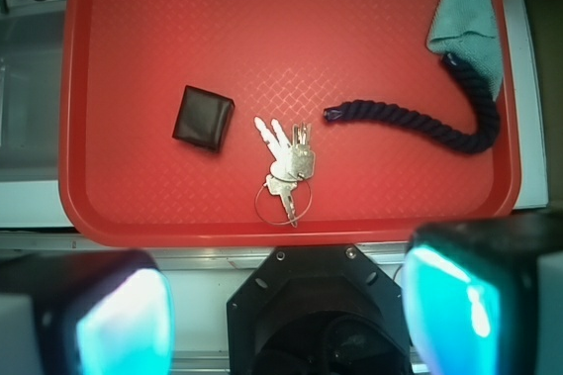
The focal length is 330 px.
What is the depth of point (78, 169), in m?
0.28
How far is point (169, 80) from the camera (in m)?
0.30
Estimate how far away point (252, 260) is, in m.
0.29
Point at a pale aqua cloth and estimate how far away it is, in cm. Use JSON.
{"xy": [462, 32], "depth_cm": 29.5}
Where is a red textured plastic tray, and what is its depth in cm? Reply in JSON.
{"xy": [327, 32], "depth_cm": 30.2}
